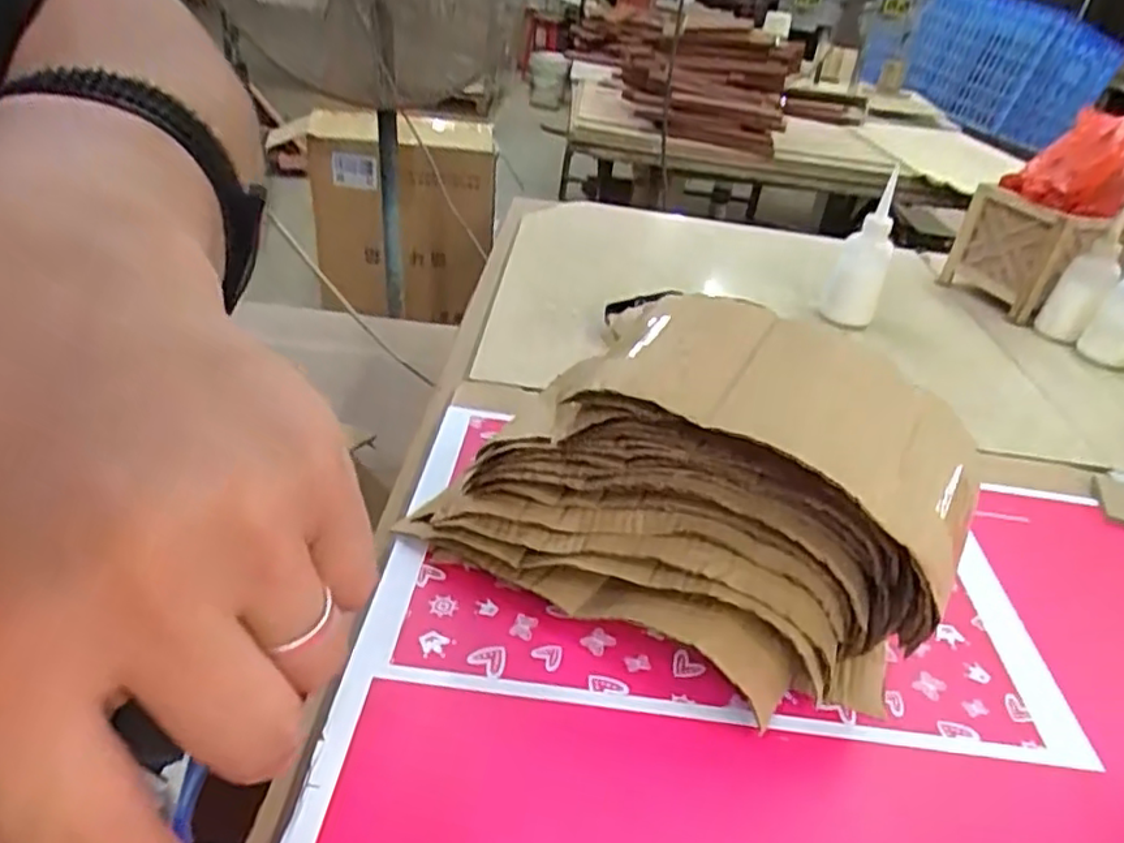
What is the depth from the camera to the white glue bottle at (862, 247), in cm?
86.4
